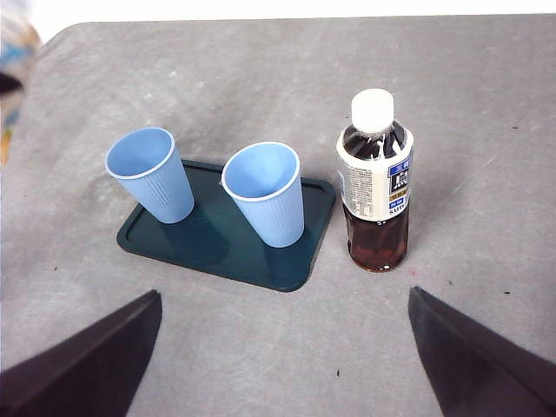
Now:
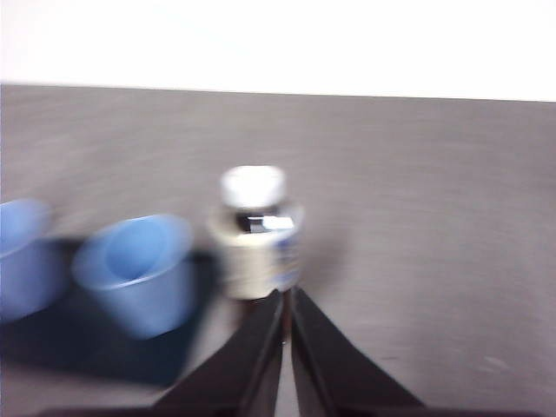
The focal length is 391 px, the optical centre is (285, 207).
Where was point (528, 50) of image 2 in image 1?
out of view
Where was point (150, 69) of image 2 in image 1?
out of view
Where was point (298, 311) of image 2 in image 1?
on the gripper
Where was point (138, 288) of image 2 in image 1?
[267, 204]
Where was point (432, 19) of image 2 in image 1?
out of view
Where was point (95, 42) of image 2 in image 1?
out of view
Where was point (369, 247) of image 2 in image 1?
[492, 181]
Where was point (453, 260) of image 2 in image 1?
out of view
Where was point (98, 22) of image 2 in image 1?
out of view
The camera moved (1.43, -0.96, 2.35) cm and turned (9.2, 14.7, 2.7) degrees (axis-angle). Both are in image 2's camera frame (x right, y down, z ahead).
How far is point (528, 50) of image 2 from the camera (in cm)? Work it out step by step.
Match in image 1: out of view, so can't triangulate
Depth by eye ≈ 66.4 cm
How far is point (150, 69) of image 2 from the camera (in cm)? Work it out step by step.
Match in image 1: out of view, so can't triangulate
Depth by eye ≈ 77.3 cm
